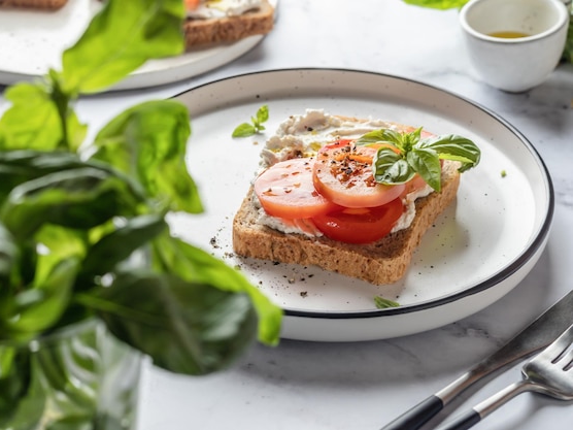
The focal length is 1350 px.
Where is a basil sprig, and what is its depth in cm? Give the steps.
Position in the image: (417, 155)
Edges: (356, 143), (480, 156)
Size in pixels = sqrt((480 - 356)^2 + (156 - 143)^2) = 125 px
Real size ≈ 6.6 cm
Depth = focal length * real size / size in pixels = 1350 * 6.6 / 125 = 71.3 cm
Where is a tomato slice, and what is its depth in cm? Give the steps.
Position in the image: (360, 223)
Edges: (318, 229), (402, 213)
Size in pixels = sqrt((402 - 318)^2 + (229 - 213)^2) = 86 px
Real size ≈ 4.4 cm
Depth = focal length * real size / size in pixels = 1350 * 4.4 / 86 = 69.1 cm
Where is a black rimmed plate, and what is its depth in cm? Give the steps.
Position in the image: (446, 249)
Edges: (190, 150), (542, 249)
Size in pixels = sqrt((542 - 190)^2 + (249 - 150)^2) = 366 px
Real size ≈ 20.2 cm
Depth = focal length * real size / size in pixels = 1350 * 20.2 / 366 = 74.5 cm
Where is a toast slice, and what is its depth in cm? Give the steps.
Position in the image: (342, 254)
Edges: (235, 252), (456, 196)
Size in pixels = sqrt((456 - 235)^2 + (252 - 196)^2) = 228 px
Real size ≈ 11.9 cm
Depth = focal length * real size / size in pixels = 1350 * 11.9 / 228 = 70.5 cm
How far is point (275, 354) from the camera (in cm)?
66.6
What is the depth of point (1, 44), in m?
0.933
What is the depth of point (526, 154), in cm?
77.5
